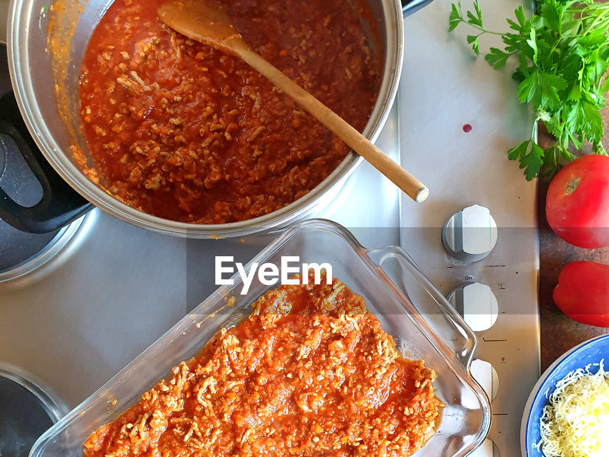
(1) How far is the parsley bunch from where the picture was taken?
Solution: roughly 63 cm
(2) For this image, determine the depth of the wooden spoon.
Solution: roughly 60 cm
